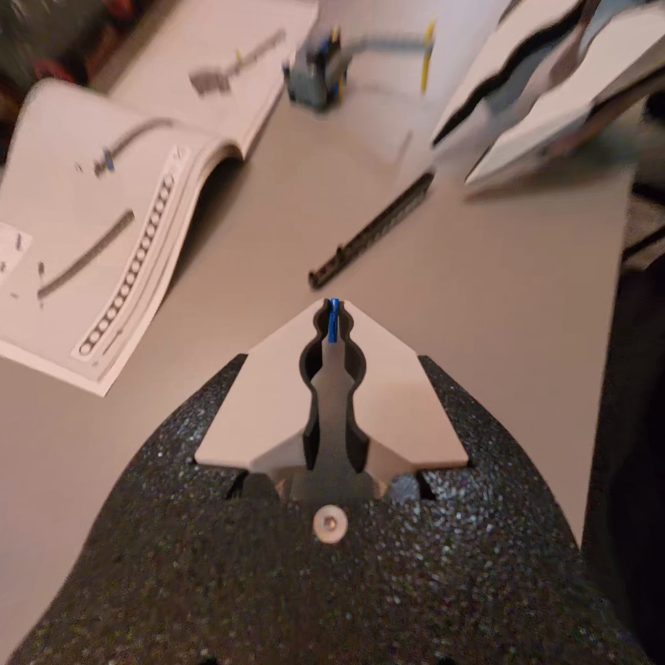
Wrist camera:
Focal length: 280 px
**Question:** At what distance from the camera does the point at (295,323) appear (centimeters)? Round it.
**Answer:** roughly 11 cm

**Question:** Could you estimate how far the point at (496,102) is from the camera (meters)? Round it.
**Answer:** roughly 0.20 m

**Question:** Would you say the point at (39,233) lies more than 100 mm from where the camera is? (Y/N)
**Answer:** Y

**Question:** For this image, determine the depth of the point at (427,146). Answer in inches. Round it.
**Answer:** roughly 9 in

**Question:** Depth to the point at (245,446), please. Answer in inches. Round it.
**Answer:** roughly 3 in

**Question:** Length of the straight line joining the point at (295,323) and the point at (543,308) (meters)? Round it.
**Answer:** roughly 0.17 m

